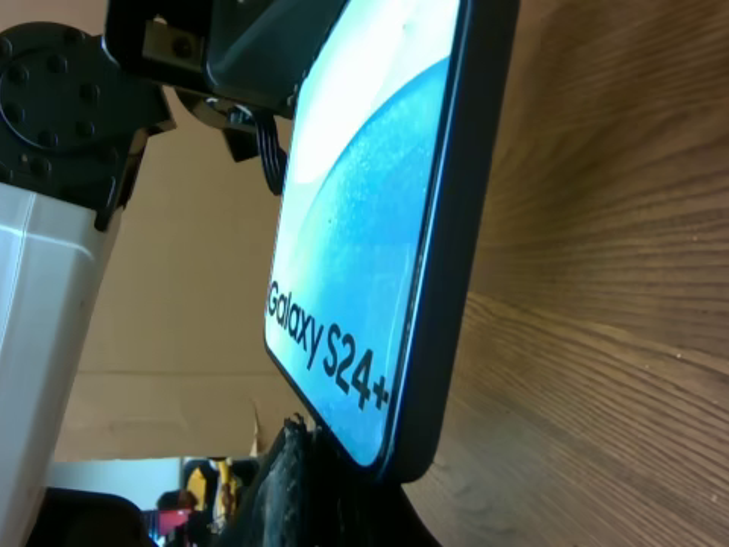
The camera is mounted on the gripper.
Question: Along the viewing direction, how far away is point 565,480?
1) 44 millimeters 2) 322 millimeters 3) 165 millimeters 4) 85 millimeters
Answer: 2) 322 millimeters

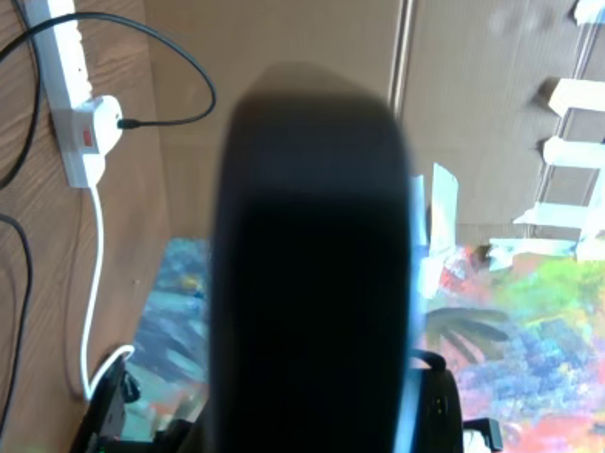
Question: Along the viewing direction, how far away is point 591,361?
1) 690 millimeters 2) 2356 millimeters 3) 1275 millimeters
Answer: 3) 1275 millimeters

